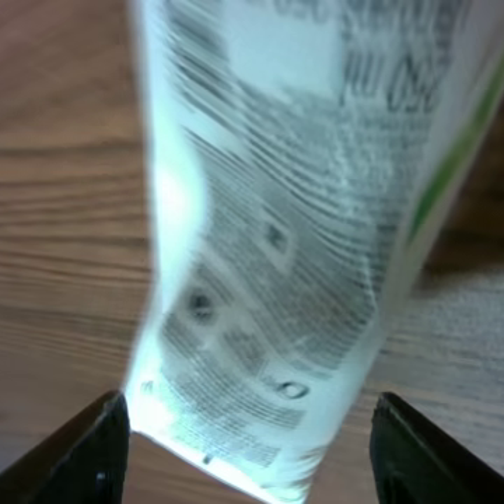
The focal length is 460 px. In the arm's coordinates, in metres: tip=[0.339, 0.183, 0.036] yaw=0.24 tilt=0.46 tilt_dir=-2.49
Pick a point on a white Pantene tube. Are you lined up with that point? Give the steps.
White Pantene tube: pixel (322, 100)
Going straight down, the gripper lands at: (298, 320)
Error right in the picture ≈ 0.000 m
Error up in the picture ≈ 0.057 m
Picture right, in the arm's axes = (cos(yaw), sin(yaw)) = (cos(0.24), sin(0.24)) = (0.971, 0.238)
Picture up, in the arm's axes = (-sin(yaw), cos(yaw)) = (-0.238, 0.971)
Move = error right × picture right + error up × picture up = 0.000 × (0.971, 0.238) + 0.057 × (-0.238, 0.971) = (-0.014, 0.055) m
Target = tip + move = (0.339, 0.183) + (-0.014, 0.055) = (0.325, 0.238) m
Distance to move = √((-0.014)² + 0.055²) = 0.057 m
Lined up (within 0.02 m)? 0.057 ≥ 0.02, so no
